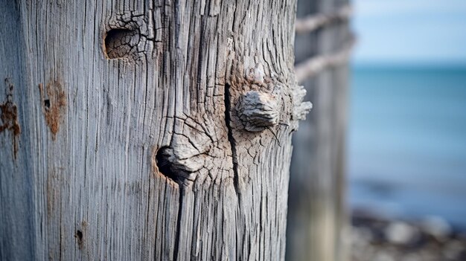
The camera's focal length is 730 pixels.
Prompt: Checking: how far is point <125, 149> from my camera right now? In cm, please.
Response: Maybe 67.6 centimeters.

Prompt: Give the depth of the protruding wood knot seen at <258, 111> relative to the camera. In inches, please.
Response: Maybe 26.1 inches.

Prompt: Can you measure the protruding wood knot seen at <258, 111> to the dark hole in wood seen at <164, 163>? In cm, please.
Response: Looks like 10.0 centimeters.

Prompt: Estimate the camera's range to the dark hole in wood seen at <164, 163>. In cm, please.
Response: Estimated at 67.8 centimeters.

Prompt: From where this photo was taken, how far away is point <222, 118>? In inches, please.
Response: 26.8 inches from the camera.

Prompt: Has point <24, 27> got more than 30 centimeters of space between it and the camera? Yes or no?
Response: yes

